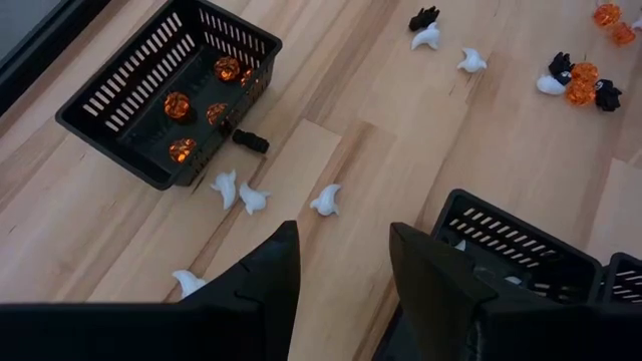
how far forward along the gripper's pointing direction is the orange rounded decoration seen at (226, 66) relative to the finger tips
23.6 cm
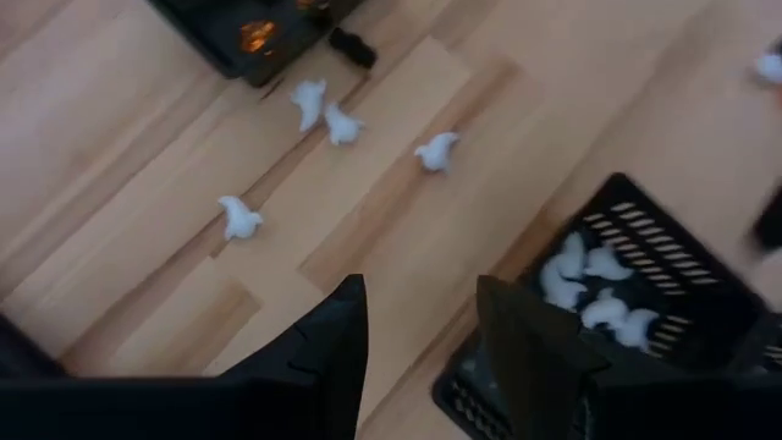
how far forward along the gripper's pointing direction is the black basket seen at (682, 285) relative to the finger tips
10.9 cm
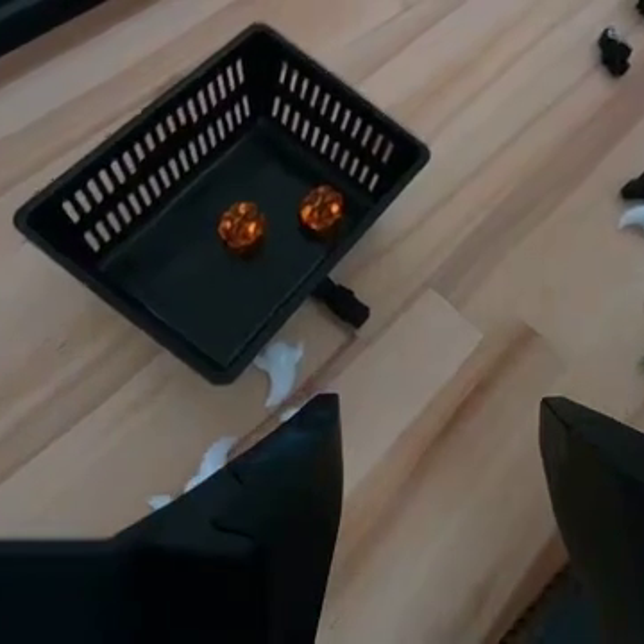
how far forward along the gripper's pointing direction is the orange rounded decoration seen at (242, 226) relative to the finger tips
20.0 cm
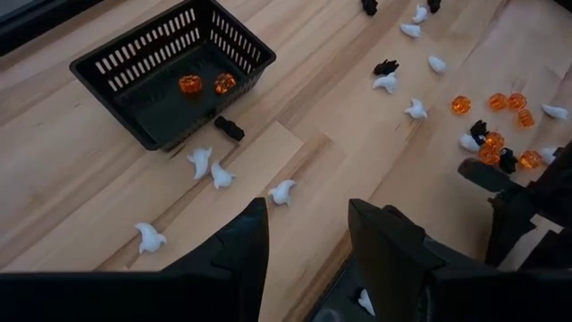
how far forward along the gripper's pointing direction is the orange rounded decoration seen at (461, 102) relative to the finger tips
29.3 cm
